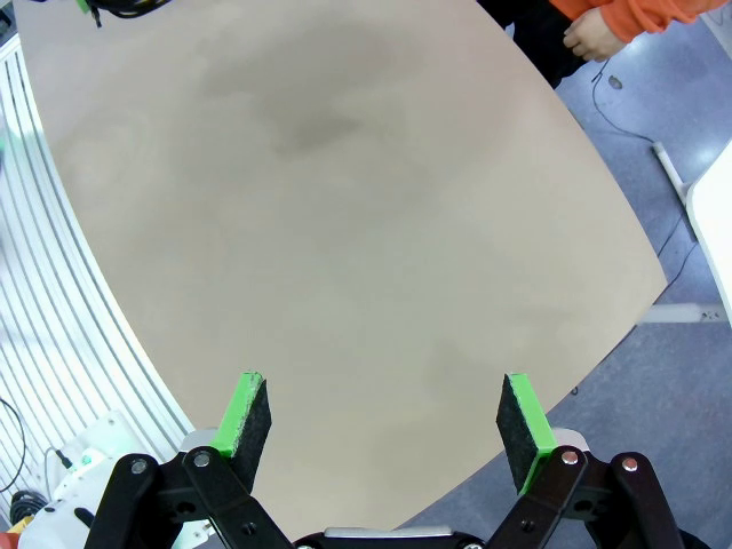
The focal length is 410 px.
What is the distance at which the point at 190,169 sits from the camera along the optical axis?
42.2 cm

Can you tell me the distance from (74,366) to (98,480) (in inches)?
7.34

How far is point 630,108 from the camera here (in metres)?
1.53

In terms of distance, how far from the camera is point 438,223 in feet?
1.47

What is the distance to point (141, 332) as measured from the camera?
402 mm

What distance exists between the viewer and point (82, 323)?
52.7cm

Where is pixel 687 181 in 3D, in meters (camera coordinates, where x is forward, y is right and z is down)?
(1.528, 1.532, -0.493)

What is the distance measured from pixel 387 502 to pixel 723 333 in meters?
2.02

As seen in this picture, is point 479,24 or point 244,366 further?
point 479,24

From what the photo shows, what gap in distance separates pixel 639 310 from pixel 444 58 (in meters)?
0.42

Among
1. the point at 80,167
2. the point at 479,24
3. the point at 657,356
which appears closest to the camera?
the point at 80,167

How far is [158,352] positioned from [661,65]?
2.48m

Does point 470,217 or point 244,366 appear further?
point 470,217

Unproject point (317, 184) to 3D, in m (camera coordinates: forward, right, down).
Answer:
(0.436, -0.054, -0.107)

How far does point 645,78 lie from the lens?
1.56 m

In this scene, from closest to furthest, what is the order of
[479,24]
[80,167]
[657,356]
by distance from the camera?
[80,167], [479,24], [657,356]

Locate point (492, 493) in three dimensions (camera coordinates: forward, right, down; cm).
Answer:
(133.4, 45.2, 75.8)

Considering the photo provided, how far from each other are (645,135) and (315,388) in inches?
74.74

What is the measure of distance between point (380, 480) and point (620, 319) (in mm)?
358

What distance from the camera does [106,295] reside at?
0.54m

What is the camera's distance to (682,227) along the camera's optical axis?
1.50 metres

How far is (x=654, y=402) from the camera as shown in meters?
1.41

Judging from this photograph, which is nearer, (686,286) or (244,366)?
(244,366)
